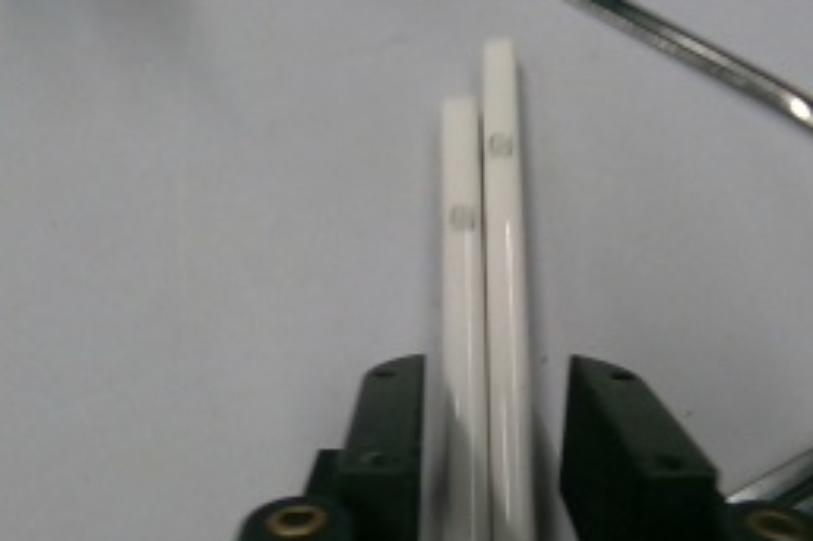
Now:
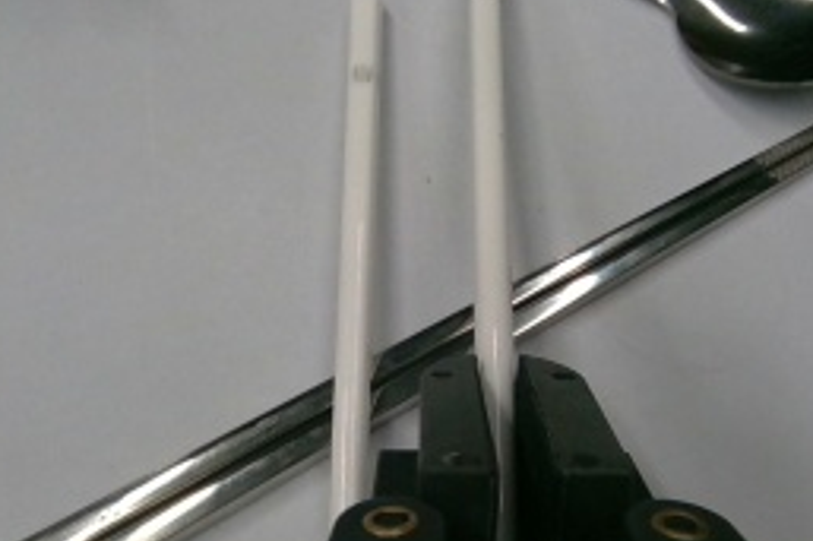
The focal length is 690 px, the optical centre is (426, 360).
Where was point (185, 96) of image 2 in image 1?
[227, 218]
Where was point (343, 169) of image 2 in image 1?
[433, 339]
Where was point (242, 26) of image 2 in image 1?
[299, 126]
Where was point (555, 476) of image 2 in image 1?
on the gripper
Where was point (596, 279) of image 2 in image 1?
hidden
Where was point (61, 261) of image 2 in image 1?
[64, 448]
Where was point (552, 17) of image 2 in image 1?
[689, 142]
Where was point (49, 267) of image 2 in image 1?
[47, 456]
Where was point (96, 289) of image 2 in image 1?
[110, 494]
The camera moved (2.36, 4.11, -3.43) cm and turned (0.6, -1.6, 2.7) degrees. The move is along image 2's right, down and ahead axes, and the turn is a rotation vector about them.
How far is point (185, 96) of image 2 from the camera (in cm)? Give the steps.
In image 1: (227, 218)
Lens distortion: small
With the camera's turn undone = (227, 218) rotated by (-0.6, 1.6, -2.7) degrees = (242, 236)
Shift in y = 236 - 96 = 140 px
Pixels from centre = 236 - 360 = -124 px
Depth = (focal length * move down - pixels from centre * move ahead) / shift = (690 * 4.11 - (-124) * (-3.43)) / 140 = (2835.9 - 425.32) / 140 = 2410.58 / 140 = 17.2 cm
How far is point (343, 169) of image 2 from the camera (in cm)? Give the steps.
In image 1: (433, 339)
Lens distortion: small
With the camera's turn undone = (433, 339) rotated by (-0.6, 1.6, -2.7) degrees = (451, 345)
Shift in y = 345 - 169 = 176 px
Pixels from centre = 345 - 360 = -15 px
Depth = (focal length * move down - pixels from centre * move ahead) / shift = (690 * 4.11 - (-15) * (-3.43)) / 176 = (2835.9 - 51.45) / 176 = 2784.45 / 176 = 15.8 cm
